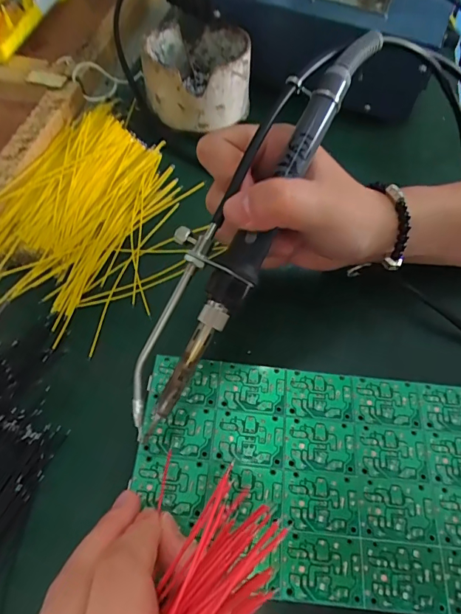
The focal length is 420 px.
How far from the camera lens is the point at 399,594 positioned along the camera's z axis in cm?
17.8

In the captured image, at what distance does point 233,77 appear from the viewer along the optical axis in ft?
1.032

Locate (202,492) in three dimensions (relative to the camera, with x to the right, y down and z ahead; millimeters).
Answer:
(-13, 85, 195)

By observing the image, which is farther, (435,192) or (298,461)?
(435,192)

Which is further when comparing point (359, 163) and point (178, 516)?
point (359, 163)

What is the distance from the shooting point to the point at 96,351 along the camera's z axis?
24.5 centimetres

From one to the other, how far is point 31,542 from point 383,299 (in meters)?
0.231

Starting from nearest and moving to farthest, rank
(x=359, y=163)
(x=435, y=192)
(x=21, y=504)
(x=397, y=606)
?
(x=397, y=606), (x=21, y=504), (x=435, y=192), (x=359, y=163)

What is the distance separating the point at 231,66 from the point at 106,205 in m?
0.136

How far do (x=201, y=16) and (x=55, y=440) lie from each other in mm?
354

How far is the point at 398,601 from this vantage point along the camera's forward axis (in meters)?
0.176

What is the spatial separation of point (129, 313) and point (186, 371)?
0.281 feet

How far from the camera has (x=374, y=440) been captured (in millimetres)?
211

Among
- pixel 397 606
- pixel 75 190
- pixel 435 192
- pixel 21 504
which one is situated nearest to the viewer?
pixel 397 606

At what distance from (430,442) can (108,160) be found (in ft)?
0.905

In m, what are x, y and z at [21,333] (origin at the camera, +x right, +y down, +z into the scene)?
(-0.120, 0.015, 0.242)

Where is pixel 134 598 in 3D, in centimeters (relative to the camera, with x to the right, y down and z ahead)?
(-2.6, 8.1, 11.7)

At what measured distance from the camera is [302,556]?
18.4 centimetres

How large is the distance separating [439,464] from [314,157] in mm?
159

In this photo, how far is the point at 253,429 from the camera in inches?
8.30

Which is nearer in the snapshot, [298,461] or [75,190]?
[298,461]

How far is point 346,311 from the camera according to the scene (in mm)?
276

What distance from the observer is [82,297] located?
10.16 inches
